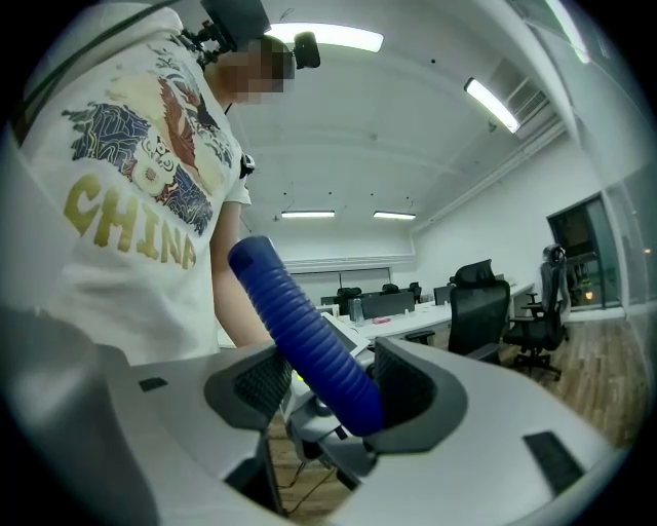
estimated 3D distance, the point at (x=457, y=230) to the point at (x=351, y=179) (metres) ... 3.17
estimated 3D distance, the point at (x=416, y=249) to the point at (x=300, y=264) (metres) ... 4.13
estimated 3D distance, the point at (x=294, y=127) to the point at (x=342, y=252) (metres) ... 3.62
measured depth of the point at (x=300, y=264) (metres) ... 4.79
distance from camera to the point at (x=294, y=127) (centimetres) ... 209
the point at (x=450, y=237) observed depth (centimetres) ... 378
